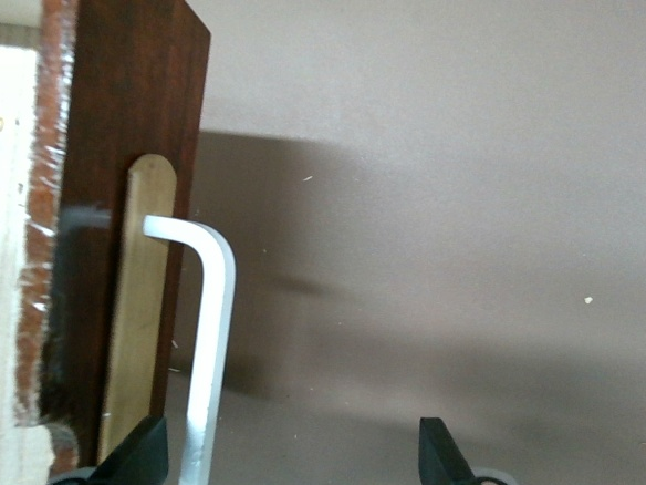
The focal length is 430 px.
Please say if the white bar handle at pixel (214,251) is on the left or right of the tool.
Confirmed: left.

